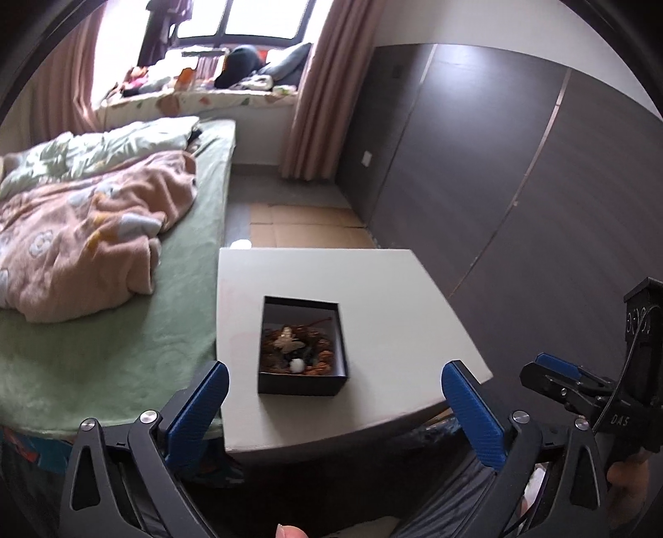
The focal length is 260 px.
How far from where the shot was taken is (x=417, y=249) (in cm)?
109.7

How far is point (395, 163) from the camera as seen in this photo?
1194 millimetres

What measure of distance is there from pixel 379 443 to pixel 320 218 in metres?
1.24

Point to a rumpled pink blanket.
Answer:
(83, 232)

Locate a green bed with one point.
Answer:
(104, 331)

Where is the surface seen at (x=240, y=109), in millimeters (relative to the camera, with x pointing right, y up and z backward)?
(-628, 1212, -1342)

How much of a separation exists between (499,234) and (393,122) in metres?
0.90

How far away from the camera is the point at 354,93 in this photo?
1387 mm

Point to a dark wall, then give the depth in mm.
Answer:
[518, 186], 597 mm

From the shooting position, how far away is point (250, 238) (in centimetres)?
121.5

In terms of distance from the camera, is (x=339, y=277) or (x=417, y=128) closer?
(x=339, y=277)

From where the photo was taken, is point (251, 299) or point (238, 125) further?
point (238, 125)

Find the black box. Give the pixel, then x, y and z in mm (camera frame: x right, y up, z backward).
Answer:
(301, 383), at (-36, -110, -277)

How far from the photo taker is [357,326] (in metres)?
0.41

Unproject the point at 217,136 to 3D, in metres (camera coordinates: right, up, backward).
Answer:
(-0.565, 0.739, -0.994)

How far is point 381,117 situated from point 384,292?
1300mm

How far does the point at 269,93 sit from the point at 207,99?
0.44m

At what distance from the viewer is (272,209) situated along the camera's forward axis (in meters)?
1.46

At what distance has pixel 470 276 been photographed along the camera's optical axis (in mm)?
828

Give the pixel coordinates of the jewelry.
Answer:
(296,346)

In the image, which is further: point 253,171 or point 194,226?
point 253,171

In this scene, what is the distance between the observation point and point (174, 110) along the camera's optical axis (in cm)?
115.5

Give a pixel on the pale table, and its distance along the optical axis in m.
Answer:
(394, 298), 0.478 m
